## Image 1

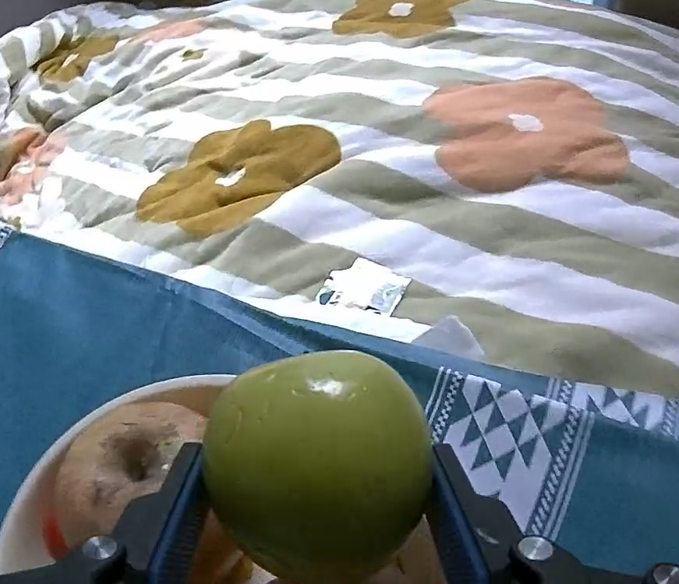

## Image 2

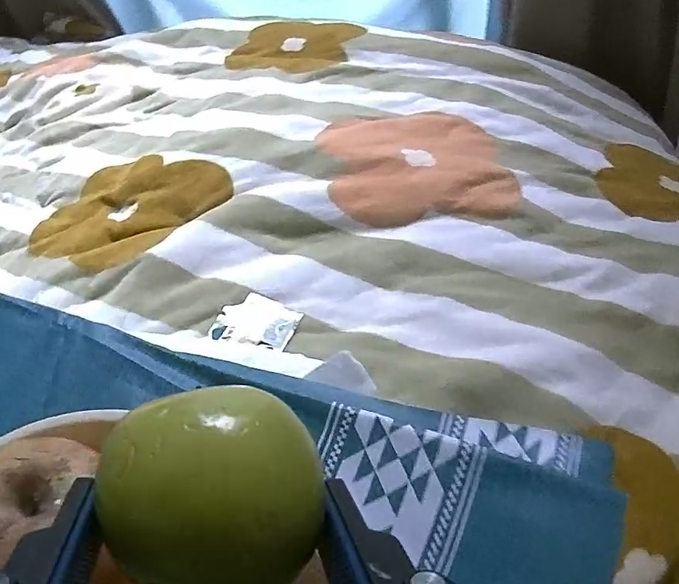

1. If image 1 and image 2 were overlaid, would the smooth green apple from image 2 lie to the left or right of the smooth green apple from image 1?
left
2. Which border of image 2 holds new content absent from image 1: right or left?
right
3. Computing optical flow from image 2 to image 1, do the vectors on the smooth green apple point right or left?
right
